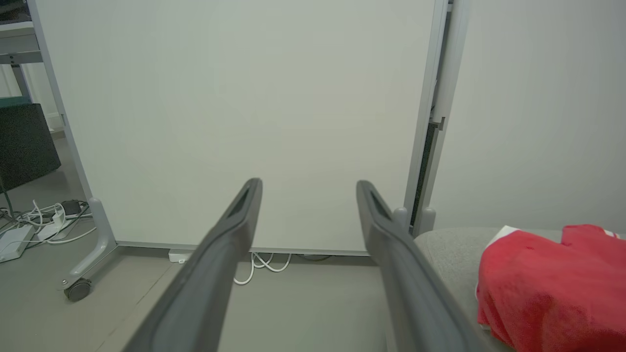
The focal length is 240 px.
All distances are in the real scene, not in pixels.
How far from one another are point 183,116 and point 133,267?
56.9cm

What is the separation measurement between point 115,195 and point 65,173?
1527mm

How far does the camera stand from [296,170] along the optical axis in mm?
674

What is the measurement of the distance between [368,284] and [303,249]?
23.1 cm

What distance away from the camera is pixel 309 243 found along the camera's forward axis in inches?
30.22

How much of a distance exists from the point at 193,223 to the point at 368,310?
589mm

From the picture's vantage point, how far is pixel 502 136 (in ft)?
1.98

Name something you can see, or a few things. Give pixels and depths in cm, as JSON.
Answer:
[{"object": "seat", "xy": [449, 244], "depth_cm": 38.9}]

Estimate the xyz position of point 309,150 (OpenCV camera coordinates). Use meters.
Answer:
(-0.002, -0.065, 0.650)

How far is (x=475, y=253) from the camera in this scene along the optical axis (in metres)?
0.35

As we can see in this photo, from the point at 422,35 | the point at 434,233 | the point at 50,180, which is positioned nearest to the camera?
the point at 434,233

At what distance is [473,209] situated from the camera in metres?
0.69

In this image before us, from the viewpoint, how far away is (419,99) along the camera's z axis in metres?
0.58

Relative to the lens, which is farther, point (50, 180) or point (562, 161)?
point (50, 180)

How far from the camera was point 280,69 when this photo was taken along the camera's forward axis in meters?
0.58

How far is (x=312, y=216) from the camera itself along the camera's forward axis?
0.73 metres

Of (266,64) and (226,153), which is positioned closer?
(266,64)

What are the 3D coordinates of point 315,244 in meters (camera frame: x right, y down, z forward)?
(0.015, 0.226, 0.770)
